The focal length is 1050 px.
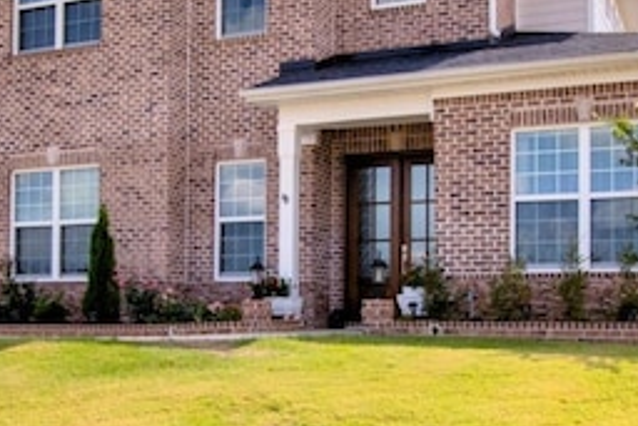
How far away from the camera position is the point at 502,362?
10.5m

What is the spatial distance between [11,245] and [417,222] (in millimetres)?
7244

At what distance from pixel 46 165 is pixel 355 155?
18.0 ft

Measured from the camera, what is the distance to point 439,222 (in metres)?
14.7

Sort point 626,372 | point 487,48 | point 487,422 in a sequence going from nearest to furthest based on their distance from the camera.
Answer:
point 487,422, point 626,372, point 487,48

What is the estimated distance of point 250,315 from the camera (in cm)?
1524

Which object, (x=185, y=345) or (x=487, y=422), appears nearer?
(x=487, y=422)

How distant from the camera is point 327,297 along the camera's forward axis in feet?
53.9

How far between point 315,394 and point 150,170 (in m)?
8.49

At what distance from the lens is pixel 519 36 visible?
16.6m

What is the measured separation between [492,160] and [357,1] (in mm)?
4382

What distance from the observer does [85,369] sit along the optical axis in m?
11.0

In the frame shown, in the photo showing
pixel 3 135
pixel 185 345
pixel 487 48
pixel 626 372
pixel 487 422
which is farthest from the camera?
pixel 3 135

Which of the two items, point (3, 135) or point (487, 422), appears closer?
point (487, 422)

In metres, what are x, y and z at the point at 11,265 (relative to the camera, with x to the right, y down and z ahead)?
(-5.30, 0.89, 18.17)

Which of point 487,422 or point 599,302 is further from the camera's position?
point 599,302

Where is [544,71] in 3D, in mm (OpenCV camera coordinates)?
(2979, -1882, 13759)

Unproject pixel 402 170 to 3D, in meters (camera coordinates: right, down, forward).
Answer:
(1.29, -0.66, 16.19)

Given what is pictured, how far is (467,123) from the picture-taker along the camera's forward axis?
47.6 feet

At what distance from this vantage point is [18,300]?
16859 millimetres

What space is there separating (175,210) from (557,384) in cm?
891

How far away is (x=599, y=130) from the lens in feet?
45.1

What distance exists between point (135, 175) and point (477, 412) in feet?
32.2
